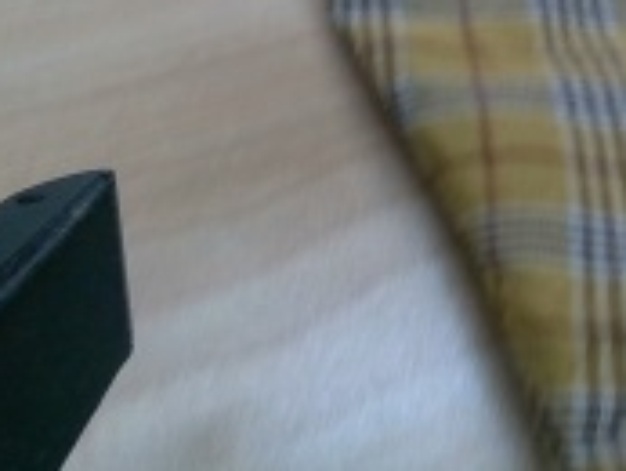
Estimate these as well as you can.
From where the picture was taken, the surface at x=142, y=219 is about 0.155 metres away.
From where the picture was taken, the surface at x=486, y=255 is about 0.133 metres away.
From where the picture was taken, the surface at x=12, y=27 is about 0.180 metres away.
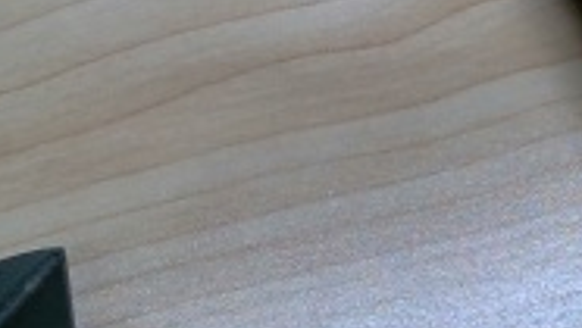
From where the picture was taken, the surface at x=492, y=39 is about 0.131 metres away.
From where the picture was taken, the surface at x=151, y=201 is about 0.115 metres away.
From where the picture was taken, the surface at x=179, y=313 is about 0.103 metres away.
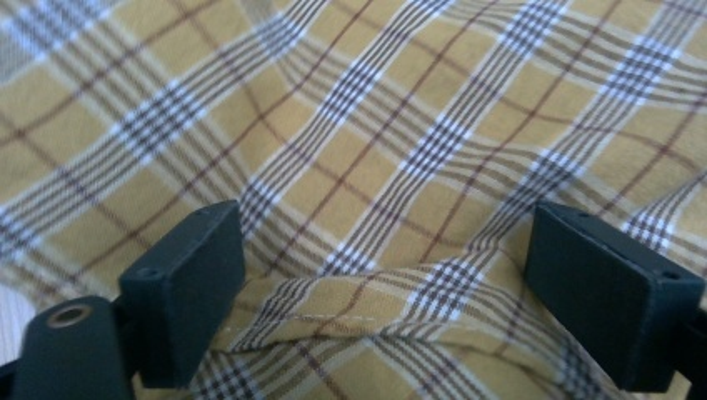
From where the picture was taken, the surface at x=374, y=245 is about 0.112 metres away.
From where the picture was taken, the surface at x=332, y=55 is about 0.151 metres away.
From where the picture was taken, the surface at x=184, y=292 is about 0.067 metres away.
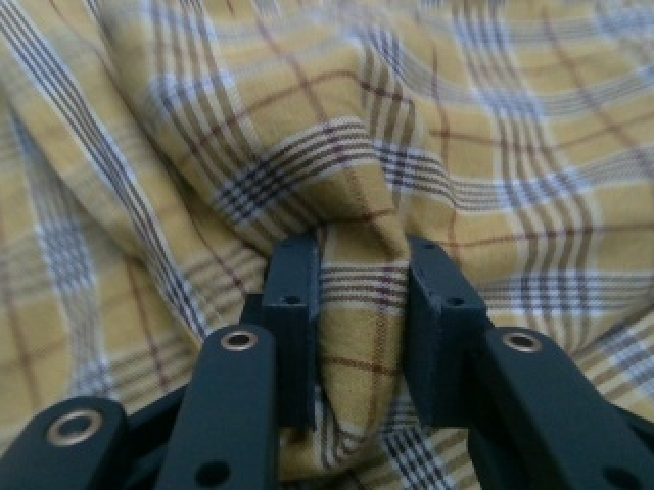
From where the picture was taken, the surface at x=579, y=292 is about 0.110 metres away.
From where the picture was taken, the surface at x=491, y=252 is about 0.109 metres away.
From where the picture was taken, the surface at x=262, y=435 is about 0.052 metres away.
